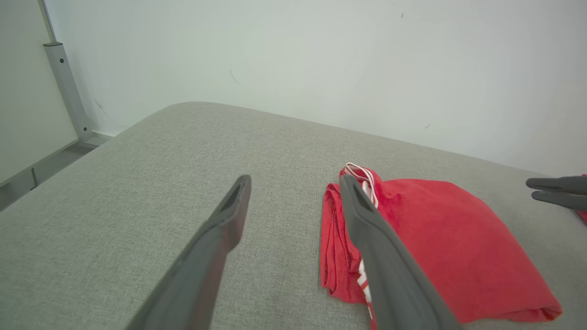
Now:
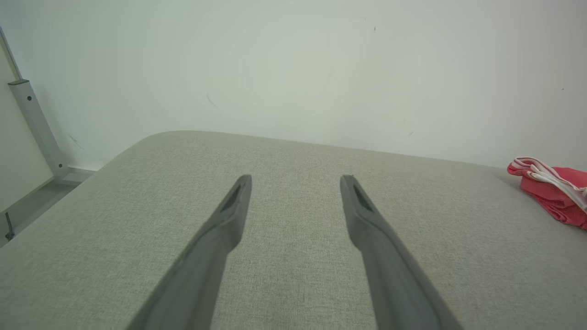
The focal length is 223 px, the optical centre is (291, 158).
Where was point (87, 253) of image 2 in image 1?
[118, 195]
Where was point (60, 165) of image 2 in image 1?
[85, 128]
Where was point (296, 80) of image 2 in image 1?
[319, 63]
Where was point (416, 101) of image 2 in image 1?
[436, 94]
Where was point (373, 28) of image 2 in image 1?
[401, 16]
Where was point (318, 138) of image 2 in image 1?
[333, 123]
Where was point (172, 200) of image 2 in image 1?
[196, 159]
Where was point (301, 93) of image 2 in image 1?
[321, 77]
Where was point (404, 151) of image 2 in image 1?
[418, 144]
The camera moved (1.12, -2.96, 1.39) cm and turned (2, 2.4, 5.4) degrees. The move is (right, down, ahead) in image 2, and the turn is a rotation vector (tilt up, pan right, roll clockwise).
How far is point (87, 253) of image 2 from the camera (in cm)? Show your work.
Same point in image 1: (118, 195)
Lens distortion: too large to triangulate
Depth by eye ≈ 21.3 cm
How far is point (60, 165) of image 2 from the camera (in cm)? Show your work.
Same point in image 1: (85, 128)
Lens distortion: too large to triangulate
Depth by eye ≈ 66.0 cm
